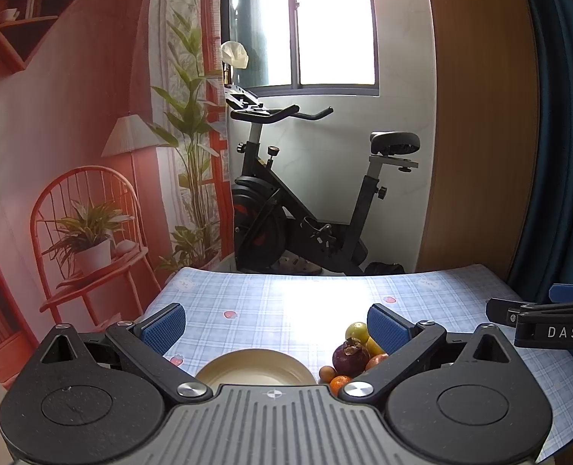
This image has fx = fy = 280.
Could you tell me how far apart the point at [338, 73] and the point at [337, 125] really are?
0.36 metres.
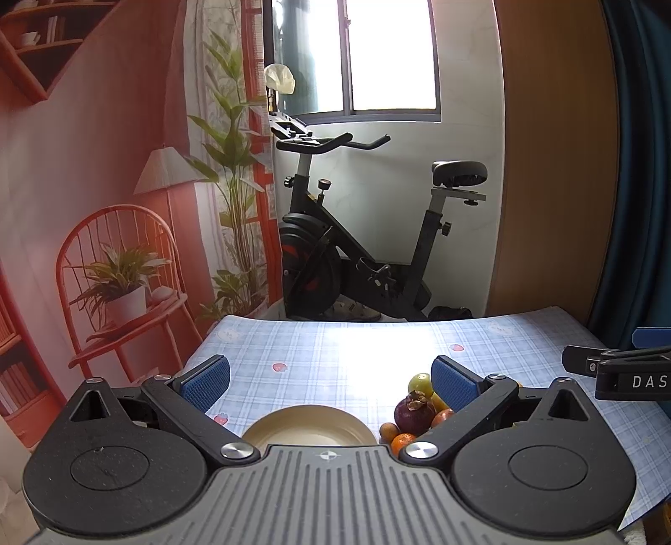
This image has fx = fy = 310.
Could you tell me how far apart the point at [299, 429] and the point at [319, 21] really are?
1.92 metres.
